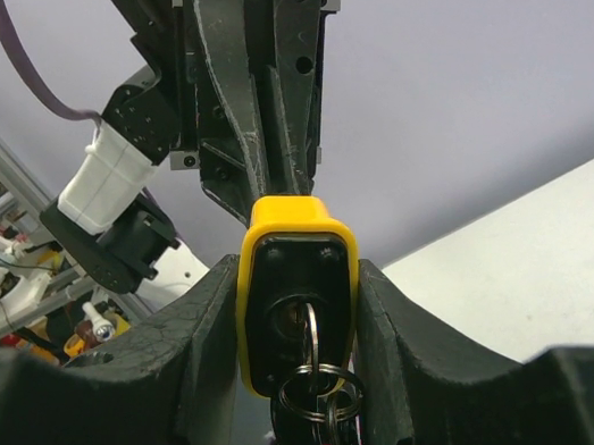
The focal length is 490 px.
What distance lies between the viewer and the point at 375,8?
27.01 inches

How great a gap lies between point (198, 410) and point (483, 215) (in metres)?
0.88

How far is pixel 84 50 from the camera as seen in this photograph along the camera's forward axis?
64.0 cm

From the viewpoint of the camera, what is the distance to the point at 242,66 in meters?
0.20

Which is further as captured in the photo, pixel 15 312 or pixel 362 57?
pixel 15 312

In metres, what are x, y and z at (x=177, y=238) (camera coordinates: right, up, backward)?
(-0.134, -0.018, -0.560)

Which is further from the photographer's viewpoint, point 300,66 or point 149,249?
point 149,249

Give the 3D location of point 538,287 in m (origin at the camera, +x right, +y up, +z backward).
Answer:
(0.334, -0.090, -0.673)

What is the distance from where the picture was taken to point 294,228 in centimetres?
12.2

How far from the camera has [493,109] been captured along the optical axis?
79.2 centimetres

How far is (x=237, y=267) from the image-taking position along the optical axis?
5.30 inches

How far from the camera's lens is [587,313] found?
0.61 m

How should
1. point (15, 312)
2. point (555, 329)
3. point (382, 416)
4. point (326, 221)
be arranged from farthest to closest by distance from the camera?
point (15, 312) → point (555, 329) → point (326, 221) → point (382, 416)

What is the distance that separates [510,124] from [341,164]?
0.29m

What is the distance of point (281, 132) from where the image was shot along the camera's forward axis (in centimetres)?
20.0

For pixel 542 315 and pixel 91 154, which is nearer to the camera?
pixel 91 154

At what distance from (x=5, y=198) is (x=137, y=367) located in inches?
36.87

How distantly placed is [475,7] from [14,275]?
133.1cm

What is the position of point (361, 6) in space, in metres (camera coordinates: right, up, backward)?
(0.092, 0.305, -0.682)

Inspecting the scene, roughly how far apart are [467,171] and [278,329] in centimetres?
79.0

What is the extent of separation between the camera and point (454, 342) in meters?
0.08

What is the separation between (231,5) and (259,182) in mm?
79

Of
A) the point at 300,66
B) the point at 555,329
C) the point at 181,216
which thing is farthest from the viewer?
the point at 181,216
